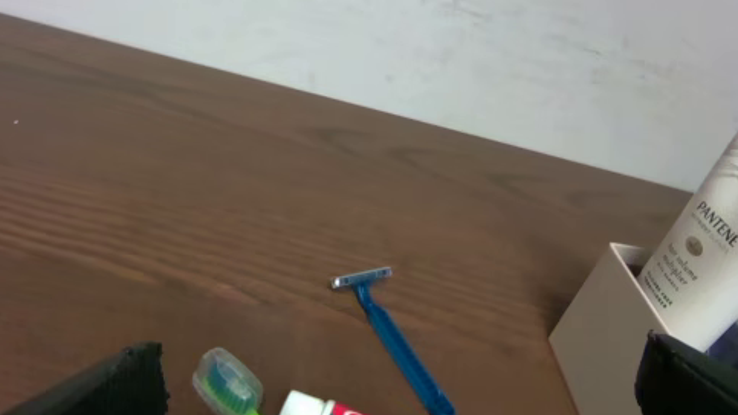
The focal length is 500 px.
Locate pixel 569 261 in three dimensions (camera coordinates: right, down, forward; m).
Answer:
(0.183, 0.049, 0.446)

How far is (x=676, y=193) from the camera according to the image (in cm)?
63.5

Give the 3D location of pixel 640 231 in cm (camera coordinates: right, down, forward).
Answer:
(29.6, 2.6, 52.5)

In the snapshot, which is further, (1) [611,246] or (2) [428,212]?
(2) [428,212]

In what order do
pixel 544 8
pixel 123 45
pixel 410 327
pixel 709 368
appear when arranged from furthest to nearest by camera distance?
pixel 123 45 > pixel 544 8 > pixel 410 327 > pixel 709 368

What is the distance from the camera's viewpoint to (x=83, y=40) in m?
0.573

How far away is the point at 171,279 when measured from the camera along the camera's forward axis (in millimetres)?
324

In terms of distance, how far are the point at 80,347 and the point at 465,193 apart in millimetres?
352

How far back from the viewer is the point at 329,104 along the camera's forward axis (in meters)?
0.594

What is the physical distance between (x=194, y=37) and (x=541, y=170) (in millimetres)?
438

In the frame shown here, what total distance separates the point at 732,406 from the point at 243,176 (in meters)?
0.403

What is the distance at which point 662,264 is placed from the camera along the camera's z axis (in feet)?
0.887

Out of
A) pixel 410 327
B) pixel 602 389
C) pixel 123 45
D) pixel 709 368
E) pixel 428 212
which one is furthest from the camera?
pixel 123 45

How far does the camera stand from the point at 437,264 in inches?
15.73

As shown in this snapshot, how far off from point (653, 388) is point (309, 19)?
53.9 cm

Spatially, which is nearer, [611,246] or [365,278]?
[611,246]

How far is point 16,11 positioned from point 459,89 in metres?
0.518

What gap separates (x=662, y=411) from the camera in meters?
0.086

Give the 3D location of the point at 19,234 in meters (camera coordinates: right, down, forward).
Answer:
(-0.222, 0.017, 0.324)

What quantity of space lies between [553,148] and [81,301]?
540mm

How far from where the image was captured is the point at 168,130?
0.463 metres

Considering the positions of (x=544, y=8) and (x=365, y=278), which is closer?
(x=365, y=278)

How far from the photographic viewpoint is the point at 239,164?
1.466ft
